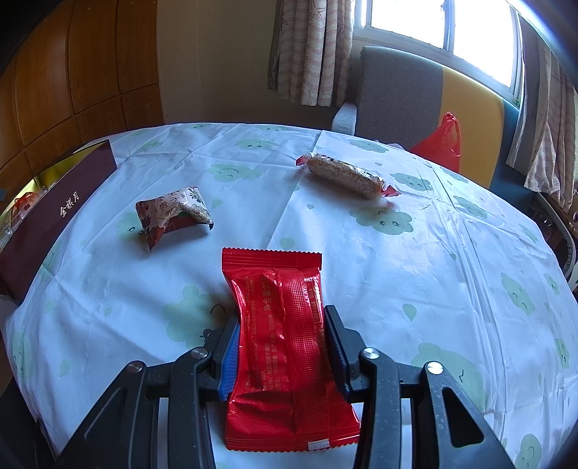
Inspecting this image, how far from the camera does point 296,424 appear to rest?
0.076 metres

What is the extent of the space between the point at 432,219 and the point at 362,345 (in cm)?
19.4

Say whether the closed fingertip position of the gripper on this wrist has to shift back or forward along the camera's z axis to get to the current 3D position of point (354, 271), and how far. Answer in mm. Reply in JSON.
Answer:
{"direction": "forward", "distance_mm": 23}

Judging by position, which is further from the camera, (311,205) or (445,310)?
(311,205)

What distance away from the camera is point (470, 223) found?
0.209 meters

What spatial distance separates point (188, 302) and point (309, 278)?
7.6cm

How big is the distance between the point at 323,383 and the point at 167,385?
0.217 feet

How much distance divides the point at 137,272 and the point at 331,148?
308 mm

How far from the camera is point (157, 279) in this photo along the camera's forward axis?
136 mm

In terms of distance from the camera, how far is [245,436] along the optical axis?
0.235 ft

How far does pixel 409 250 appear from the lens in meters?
0.169

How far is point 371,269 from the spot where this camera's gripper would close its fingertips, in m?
0.071

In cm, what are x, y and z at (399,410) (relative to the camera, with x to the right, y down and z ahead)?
(3.3, 4.6, 4.6)

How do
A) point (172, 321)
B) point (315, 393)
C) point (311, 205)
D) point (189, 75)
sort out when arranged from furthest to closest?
point (189, 75), point (311, 205), point (172, 321), point (315, 393)

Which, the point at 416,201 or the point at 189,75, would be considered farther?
the point at 189,75

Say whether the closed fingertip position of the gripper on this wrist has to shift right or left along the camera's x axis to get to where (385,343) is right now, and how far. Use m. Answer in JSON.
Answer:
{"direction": "right", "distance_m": 0.058}

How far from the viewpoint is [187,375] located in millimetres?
62

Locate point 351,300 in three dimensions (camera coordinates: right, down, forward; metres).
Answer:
(0.043, 0.032, 0.135)

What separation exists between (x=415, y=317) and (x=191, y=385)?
0.136 metres

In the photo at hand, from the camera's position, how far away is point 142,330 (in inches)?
4.25

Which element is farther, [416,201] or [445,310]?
[416,201]

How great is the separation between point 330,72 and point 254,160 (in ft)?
2.893

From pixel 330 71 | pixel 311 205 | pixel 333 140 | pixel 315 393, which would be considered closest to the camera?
pixel 315 393

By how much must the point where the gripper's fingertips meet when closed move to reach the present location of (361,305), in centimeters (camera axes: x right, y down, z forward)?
(4.8, -0.2, 0.3)

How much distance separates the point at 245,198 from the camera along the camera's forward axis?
0.209 metres

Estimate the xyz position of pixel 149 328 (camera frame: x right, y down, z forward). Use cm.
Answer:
(-8.2, 4.7, 11.0)

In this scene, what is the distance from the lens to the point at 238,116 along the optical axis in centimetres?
125.0
